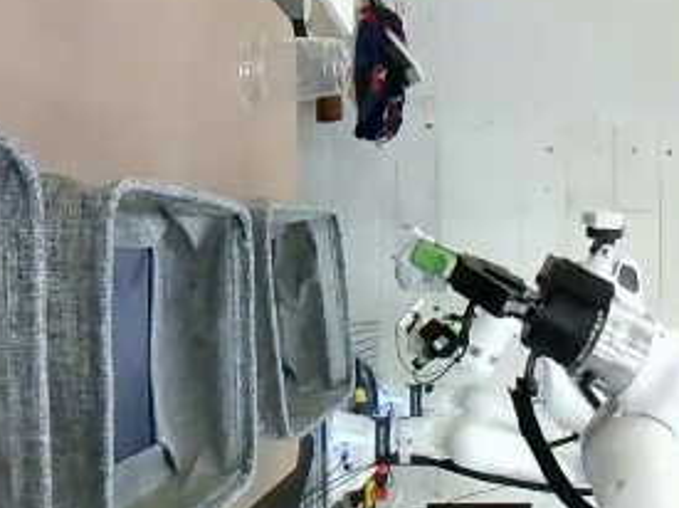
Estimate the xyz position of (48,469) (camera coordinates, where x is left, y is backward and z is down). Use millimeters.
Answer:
(123, -356, 89)

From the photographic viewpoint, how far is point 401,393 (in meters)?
2.694

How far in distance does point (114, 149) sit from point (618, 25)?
329.4cm

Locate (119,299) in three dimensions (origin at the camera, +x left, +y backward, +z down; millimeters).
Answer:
(155, -623, 30)

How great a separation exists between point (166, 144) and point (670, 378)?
19.30 inches

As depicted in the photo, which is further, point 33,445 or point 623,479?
point 623,479

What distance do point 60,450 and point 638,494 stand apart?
0.524m

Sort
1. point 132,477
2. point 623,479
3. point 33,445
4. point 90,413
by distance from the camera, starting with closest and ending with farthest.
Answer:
point 33,445, point 90,413, point 132,477, point 623,479

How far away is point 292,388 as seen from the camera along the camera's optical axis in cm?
102.4

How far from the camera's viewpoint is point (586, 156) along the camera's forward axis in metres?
3.569

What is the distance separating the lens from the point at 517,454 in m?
2.043

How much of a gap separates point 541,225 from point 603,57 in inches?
29.38

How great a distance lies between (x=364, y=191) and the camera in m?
3.766

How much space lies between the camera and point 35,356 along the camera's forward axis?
35.5 cm

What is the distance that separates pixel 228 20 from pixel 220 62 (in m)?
0.058

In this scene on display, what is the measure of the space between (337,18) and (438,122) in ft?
6.961

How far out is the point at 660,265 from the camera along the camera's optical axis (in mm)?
3511

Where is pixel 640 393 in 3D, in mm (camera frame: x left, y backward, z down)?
(-277, -782, 121)

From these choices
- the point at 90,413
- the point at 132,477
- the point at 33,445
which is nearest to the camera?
the point at 33,445

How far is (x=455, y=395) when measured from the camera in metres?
2.530

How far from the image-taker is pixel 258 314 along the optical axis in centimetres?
78.0

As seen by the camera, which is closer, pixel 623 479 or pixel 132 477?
pixel 132 477
